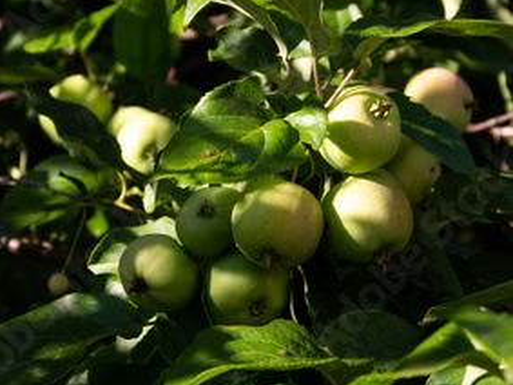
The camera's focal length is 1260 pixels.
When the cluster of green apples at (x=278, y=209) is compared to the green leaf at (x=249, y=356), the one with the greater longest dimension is the cluster of green apples.
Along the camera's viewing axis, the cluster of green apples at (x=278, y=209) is 20.1 in out.
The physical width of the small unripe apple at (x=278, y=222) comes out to 1.5 in.
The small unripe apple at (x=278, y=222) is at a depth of 19.9 in.
